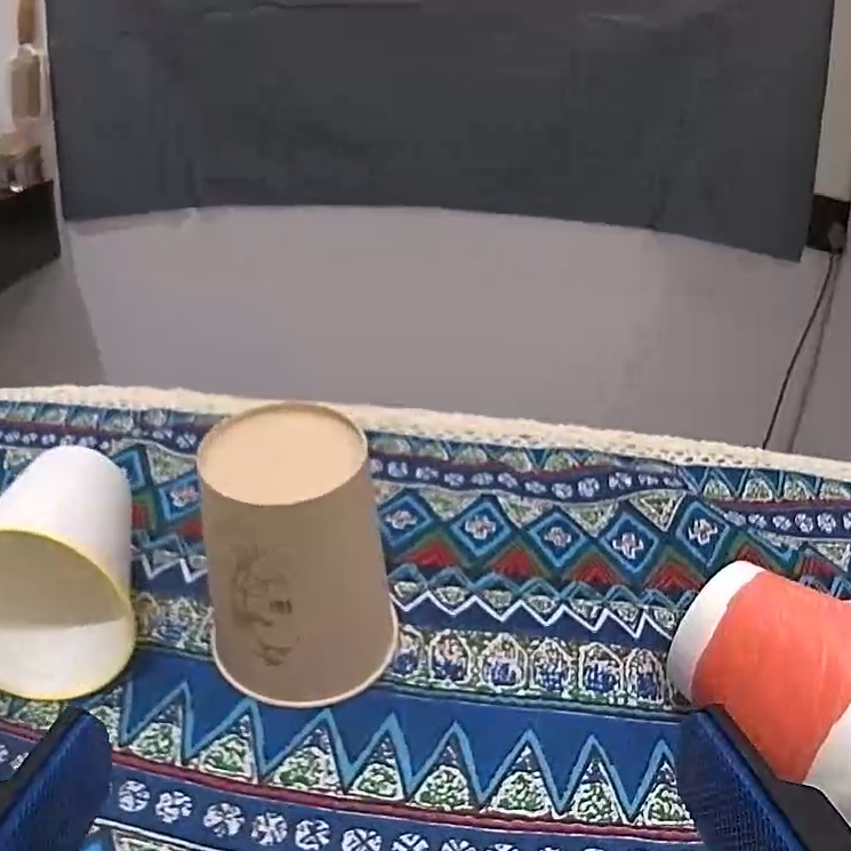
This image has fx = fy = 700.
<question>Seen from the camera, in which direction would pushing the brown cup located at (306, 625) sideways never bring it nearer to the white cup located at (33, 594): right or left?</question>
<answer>right</answer>
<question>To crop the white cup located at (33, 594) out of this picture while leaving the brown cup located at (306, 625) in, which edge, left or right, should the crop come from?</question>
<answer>left</answer>
